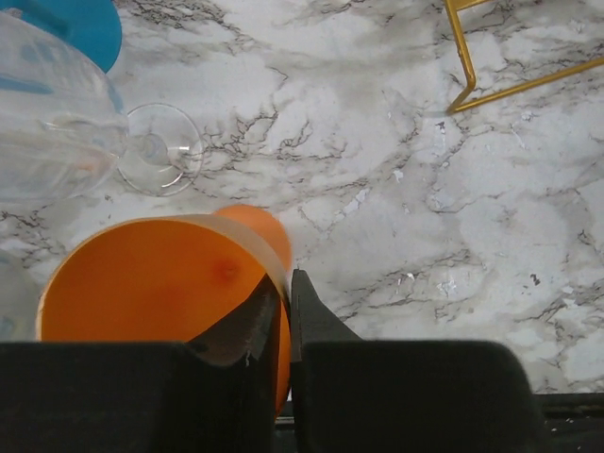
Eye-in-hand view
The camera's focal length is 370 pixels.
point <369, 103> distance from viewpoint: 27cm.
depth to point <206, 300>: 17cm.
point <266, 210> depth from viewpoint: 28cm.
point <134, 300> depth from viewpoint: 14cm.
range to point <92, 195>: 28cm.
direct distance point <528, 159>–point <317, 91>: 16cm.
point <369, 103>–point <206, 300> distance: 18cm.
